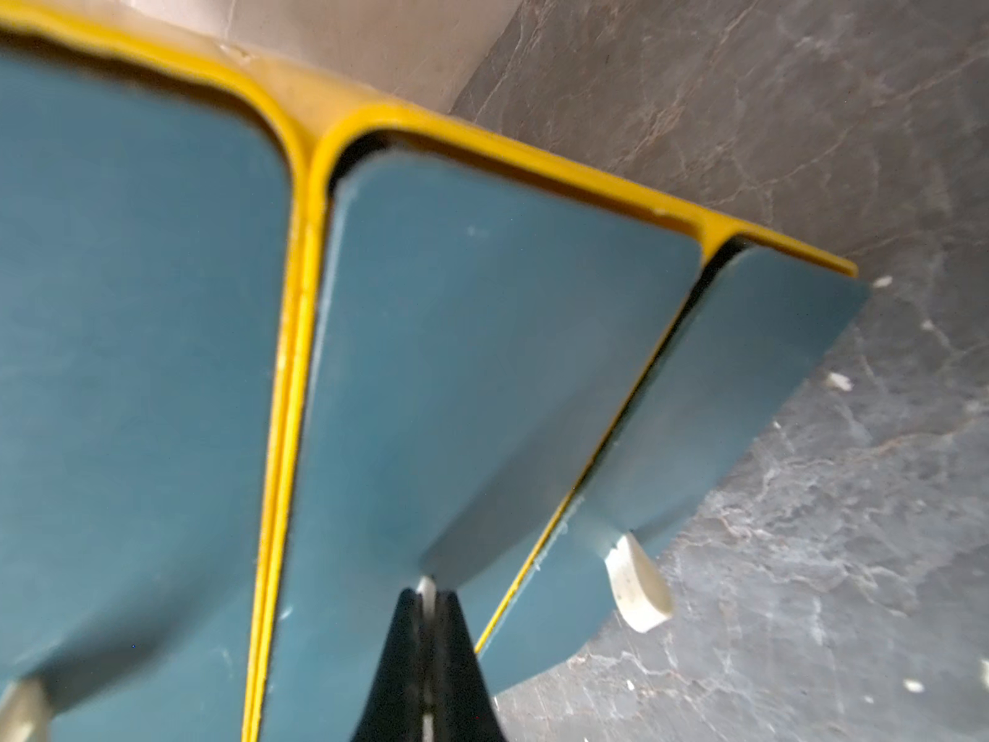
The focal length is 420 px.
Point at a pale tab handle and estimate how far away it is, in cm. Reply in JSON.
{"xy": [636, 580], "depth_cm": 12.6}
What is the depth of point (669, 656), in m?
0.161
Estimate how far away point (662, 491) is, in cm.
12.8
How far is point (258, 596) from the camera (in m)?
0.081
